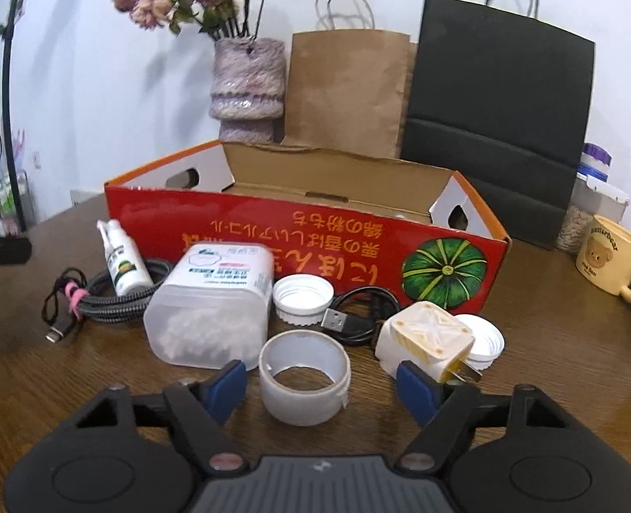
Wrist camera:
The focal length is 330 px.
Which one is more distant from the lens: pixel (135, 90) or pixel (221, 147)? It would be pixel (135, 90).
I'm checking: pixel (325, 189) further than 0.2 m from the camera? yes
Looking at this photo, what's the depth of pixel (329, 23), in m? It's roughly 0.475 m from the lens.
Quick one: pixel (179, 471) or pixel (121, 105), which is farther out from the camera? Pixel (121, 105) lies farther out.
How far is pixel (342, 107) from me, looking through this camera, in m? About 0.474 m from the camera.
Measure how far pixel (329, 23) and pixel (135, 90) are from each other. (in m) About 0.551 m apart.
